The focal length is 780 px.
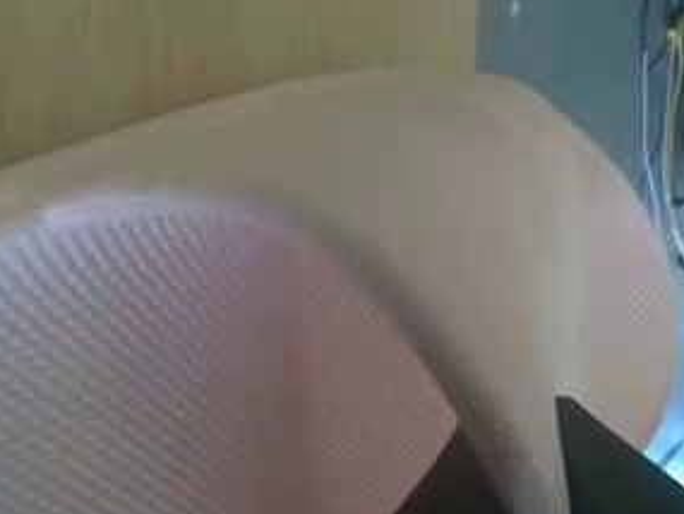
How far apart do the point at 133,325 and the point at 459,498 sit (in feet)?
0.212

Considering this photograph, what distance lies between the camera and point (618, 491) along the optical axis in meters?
0.073

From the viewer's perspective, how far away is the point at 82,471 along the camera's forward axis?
11.8cm

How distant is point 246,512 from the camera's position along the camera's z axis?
5.39 inches

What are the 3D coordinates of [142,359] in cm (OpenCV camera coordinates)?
(-3.0, 1.6, 12.2)

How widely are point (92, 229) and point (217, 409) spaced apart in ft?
0.119

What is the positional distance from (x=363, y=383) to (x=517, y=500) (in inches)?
2.94

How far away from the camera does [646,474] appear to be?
0.249 ft

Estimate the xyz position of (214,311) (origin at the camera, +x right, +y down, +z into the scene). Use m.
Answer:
(-0.020, 0.009, 0.129)

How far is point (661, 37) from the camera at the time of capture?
8.863ft

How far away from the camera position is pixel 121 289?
0.389ft

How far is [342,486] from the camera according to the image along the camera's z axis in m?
0.147

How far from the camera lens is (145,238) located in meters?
0.119

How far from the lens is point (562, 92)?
7.636 ft

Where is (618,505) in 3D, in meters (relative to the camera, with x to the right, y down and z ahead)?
(0.026, 0.023, 0.070)

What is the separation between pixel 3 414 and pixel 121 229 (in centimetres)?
3.0
